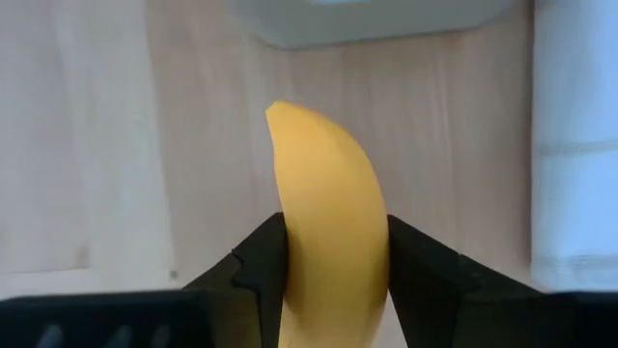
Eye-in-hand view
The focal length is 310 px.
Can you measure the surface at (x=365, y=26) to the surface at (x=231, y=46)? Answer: 63 millimeters or so.
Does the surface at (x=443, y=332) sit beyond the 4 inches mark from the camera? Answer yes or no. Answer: no
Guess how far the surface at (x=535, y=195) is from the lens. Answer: The camera is 138 millimeters from the surface at (x=535, y=195).
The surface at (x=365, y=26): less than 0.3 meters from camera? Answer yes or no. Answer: yes
